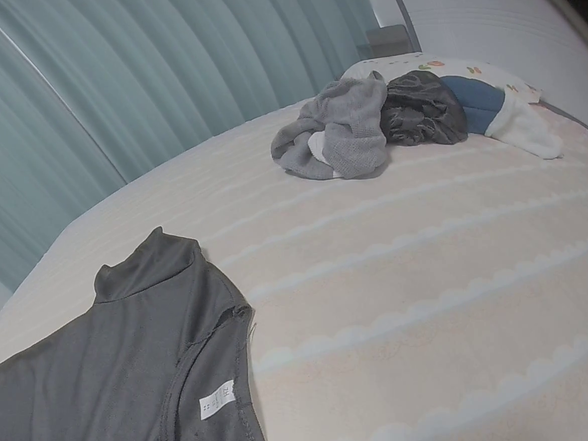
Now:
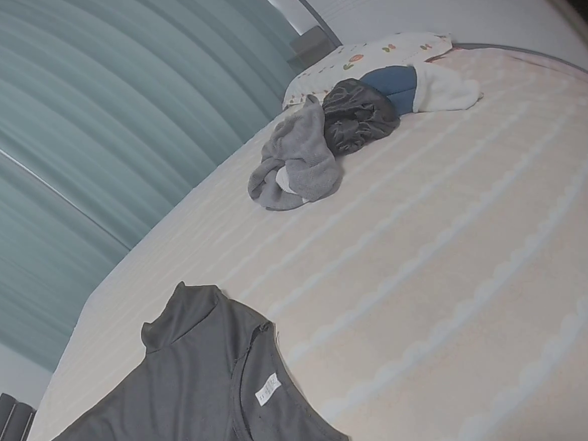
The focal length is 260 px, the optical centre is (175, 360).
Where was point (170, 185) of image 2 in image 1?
[189, 128]
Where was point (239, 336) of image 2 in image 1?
[203, 313]
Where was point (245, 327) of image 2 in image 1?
[215, 303]
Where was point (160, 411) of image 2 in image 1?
[86, 379]
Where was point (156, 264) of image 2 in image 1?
[144, 204]
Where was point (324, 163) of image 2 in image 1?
[373, 140]
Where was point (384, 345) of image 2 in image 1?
[396, 395]
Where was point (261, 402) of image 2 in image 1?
[204, 414]
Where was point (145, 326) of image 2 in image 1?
[104, 269]
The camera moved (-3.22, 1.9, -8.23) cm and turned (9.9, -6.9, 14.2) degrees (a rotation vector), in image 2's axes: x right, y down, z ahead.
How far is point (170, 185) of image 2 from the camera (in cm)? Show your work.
Match in image 1: (189, 128)
Lens distortion: too large to triangulate
Depth: about 141.2 cm
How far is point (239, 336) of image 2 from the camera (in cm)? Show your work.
Match in image 1: (203, 313)
Lens distortion: small
With the camera's turn undone = (203, 313) rotated by (-9.9, 6.9, -14.2) degrees = (227, 348)
Disparity in x = 227 - 239 = -12 px
Pixels from centre = 227 - 175 = 52 px
Depth = (focal length * move right - pixels from centre * move ahead) / disparity = (260 * (-3.22) - 52 * (-8.23)) / (-12) = (-837.2 - (-427.96)) / (-12) = -409.24 / (-12) = 34.1 cm
